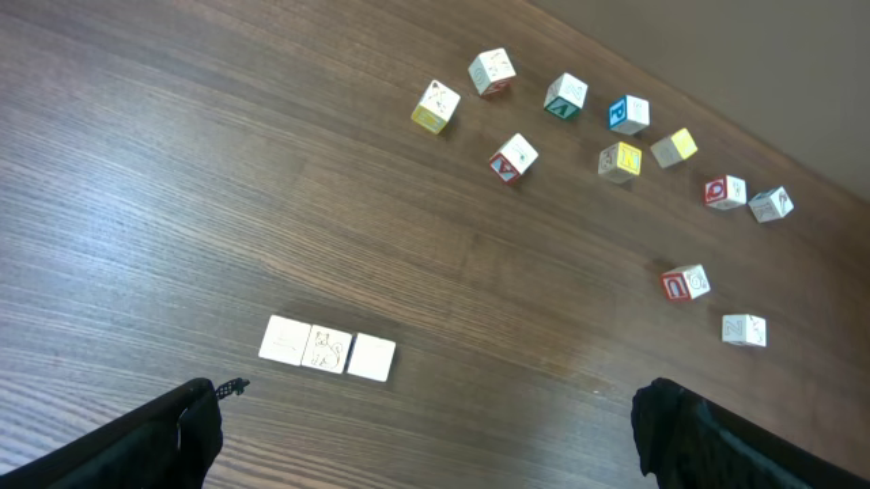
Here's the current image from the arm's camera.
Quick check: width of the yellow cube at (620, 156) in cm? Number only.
4.2
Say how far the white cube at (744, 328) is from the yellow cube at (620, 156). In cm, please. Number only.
23.1
